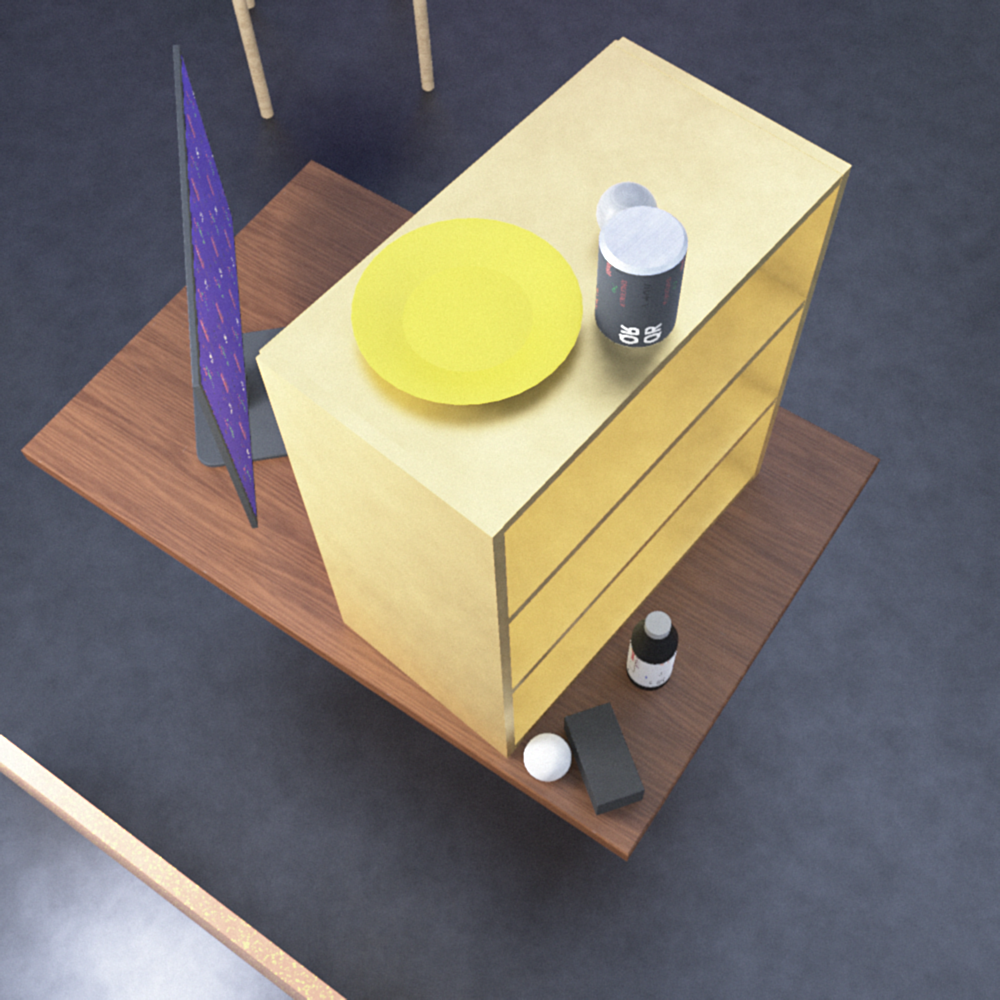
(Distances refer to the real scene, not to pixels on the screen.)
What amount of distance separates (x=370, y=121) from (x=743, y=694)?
157.8 centimetres

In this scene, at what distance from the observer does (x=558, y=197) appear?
4.037ft

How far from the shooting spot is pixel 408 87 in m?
3.000

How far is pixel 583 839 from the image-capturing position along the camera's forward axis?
7.025 ft

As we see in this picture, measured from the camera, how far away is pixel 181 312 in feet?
6.296

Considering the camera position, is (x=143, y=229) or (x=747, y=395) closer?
(x=747, y=395)

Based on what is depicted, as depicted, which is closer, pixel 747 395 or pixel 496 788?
pixel 747 395

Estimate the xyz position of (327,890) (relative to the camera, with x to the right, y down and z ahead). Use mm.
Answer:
(-285, 645, 2112)

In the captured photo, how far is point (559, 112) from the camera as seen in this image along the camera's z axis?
1285 millimetres

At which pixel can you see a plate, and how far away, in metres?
(467, 311), 1.162 metres

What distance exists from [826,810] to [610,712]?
77.7cm

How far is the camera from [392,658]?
1.621 metres

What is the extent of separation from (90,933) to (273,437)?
36.11 inches

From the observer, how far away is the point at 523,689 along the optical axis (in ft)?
5.251

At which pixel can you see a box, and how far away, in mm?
[603, 758], 1525 mm

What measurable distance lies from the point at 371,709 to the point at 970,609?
3.600 feet

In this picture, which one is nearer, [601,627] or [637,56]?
[637,56]

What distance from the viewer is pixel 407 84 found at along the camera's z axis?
9.860ft

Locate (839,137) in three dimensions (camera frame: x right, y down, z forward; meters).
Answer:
(0.767, -0.819, 2.889)
